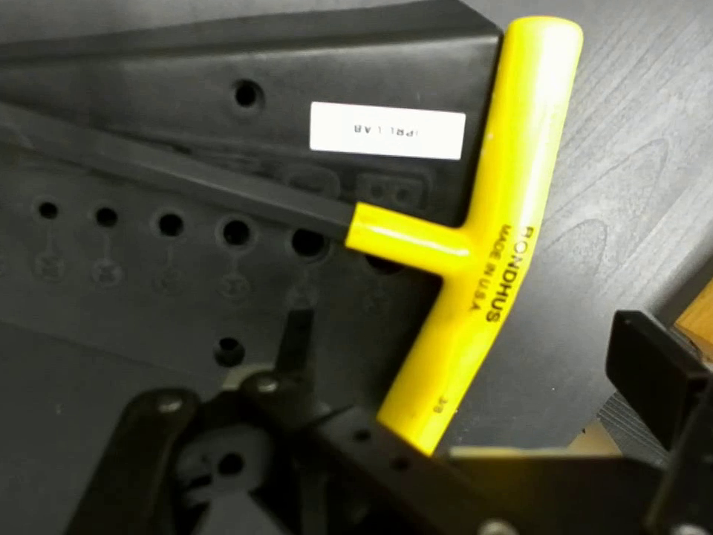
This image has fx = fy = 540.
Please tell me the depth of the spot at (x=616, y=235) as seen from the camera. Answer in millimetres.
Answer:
About 229 millimetres.
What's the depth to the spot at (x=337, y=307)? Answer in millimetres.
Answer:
About 161 millimetres.
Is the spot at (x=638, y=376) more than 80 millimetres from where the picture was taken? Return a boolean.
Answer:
True
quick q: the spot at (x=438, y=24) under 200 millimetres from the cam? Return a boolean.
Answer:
True
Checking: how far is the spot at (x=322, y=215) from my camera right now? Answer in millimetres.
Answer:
About 141 millimetres.
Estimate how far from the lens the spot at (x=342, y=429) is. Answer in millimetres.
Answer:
About 93 millimetres.
